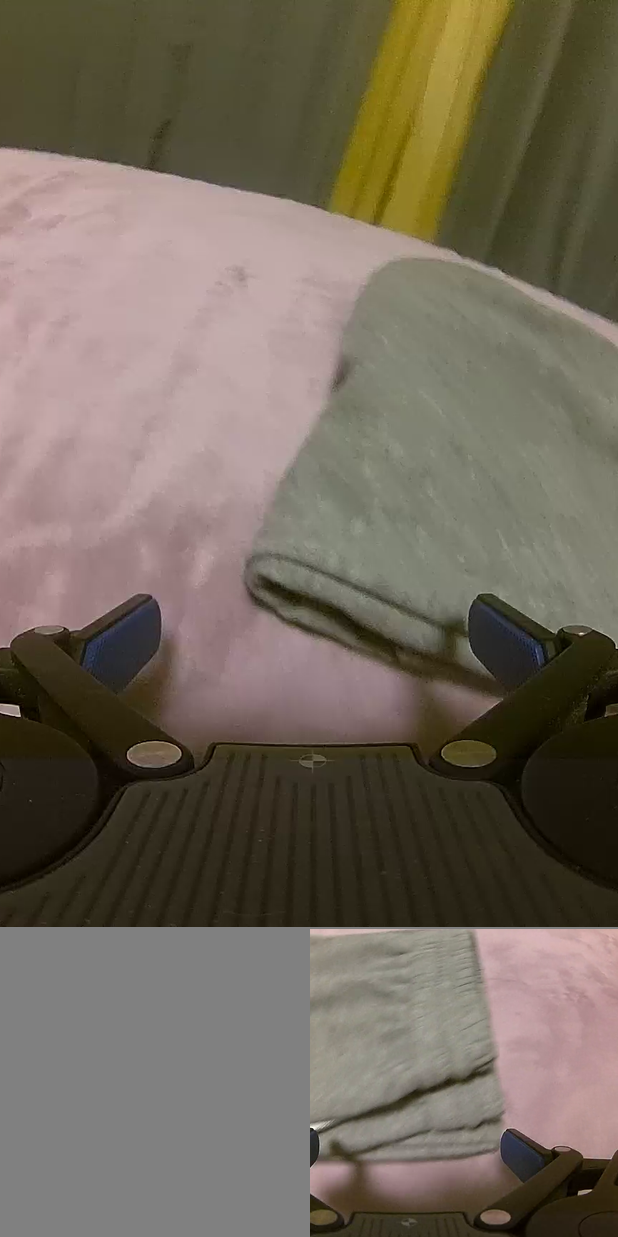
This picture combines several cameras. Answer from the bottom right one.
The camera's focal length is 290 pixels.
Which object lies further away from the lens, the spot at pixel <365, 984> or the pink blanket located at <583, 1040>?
the pink blanket located at <583, 1040>
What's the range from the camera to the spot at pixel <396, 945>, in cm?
around 21.0 centimeters
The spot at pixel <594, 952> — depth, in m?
around 0.372 meters
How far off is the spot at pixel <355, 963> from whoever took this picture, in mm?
around 209 millimeters
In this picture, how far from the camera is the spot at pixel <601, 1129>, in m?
around 0.216 meters
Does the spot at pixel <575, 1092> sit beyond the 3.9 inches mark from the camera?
yes
